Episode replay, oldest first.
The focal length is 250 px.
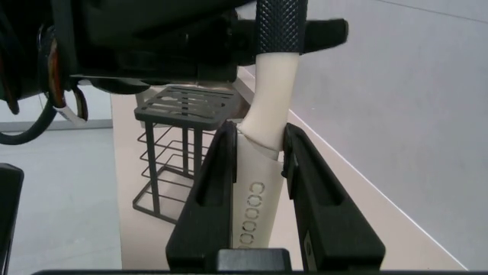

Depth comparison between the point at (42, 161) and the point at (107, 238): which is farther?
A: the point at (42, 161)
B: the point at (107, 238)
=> A
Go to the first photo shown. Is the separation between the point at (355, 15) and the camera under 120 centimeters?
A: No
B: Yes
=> B
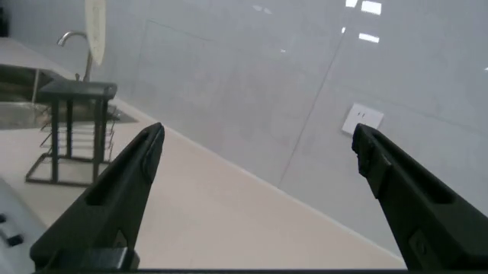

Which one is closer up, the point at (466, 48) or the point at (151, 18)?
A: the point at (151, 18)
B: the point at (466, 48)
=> B
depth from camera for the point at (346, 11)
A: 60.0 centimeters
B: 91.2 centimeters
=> A
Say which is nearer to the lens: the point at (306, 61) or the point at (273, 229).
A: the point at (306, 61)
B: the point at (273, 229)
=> B
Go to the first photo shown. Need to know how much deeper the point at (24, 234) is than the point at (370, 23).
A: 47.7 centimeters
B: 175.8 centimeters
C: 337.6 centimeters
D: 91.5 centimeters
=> A
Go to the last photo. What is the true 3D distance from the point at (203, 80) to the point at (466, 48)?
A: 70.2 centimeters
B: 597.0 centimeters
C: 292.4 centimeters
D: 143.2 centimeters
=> A
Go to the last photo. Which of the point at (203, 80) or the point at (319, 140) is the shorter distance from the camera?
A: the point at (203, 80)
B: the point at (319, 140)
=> B
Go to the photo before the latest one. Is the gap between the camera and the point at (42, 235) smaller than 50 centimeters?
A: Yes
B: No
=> B
